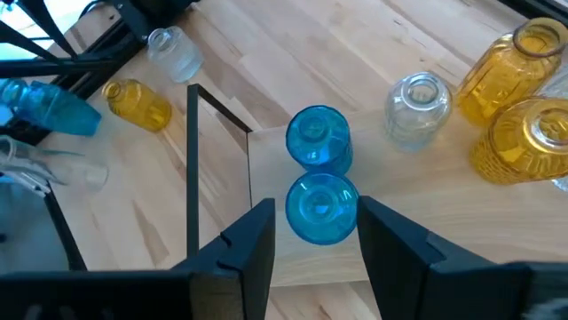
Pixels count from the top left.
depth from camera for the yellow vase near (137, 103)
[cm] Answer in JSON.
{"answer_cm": 42.5}
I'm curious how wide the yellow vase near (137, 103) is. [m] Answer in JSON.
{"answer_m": 0.059}
